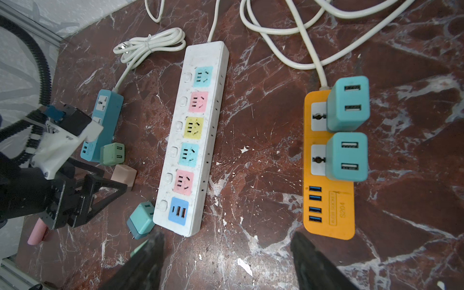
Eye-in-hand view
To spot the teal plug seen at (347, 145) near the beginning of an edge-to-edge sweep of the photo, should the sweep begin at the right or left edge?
right
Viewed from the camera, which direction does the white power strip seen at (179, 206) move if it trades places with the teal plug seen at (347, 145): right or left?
right
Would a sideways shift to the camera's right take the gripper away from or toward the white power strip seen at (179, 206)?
away from
